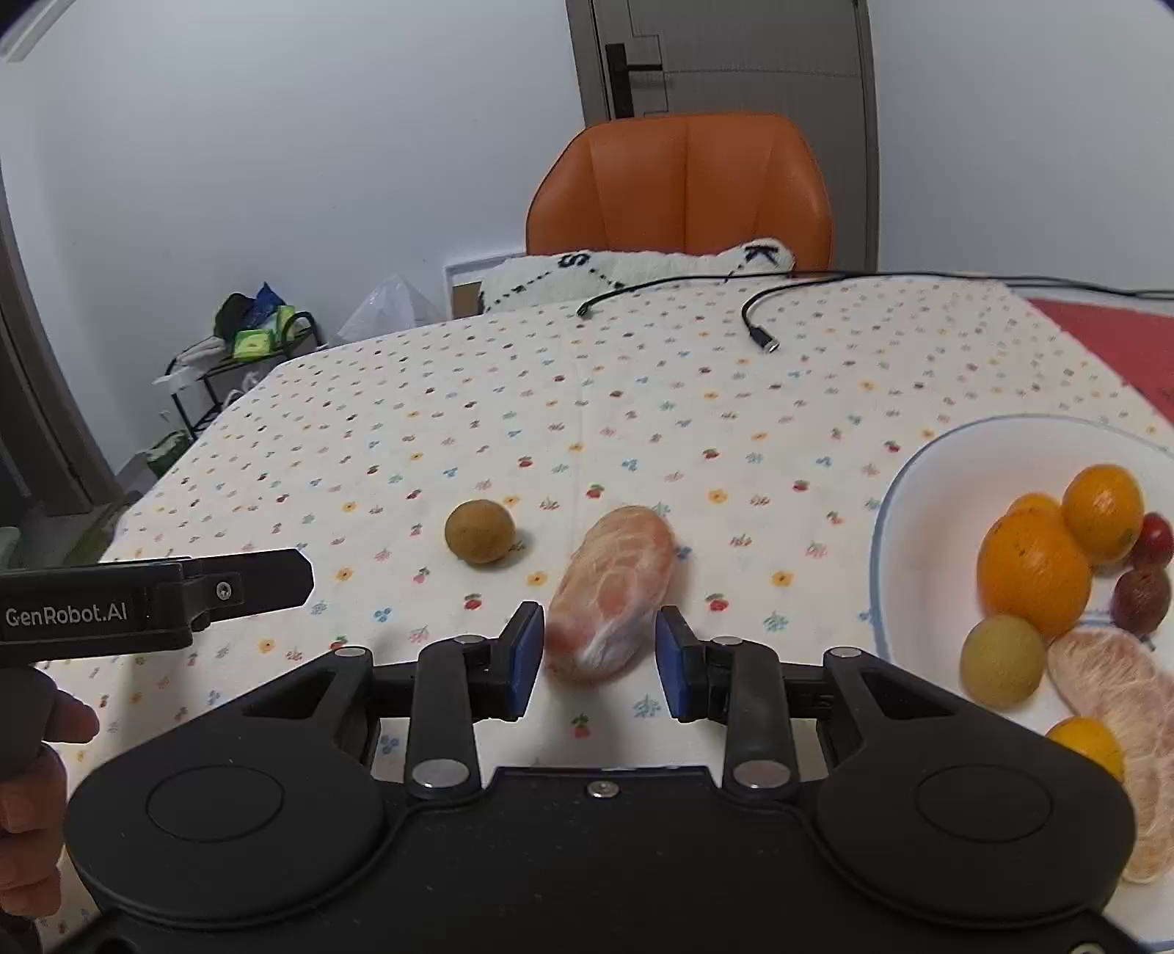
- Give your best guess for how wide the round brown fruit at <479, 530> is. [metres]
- approx. 0.028 metres
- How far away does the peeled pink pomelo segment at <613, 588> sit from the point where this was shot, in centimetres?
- approx. 14.6 centimetres
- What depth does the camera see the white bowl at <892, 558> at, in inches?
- approx. 5.4 inches
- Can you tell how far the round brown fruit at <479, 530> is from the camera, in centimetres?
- approx. 20.2 centimetres
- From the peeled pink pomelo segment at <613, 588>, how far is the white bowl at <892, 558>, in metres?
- approx. 0.079 metres
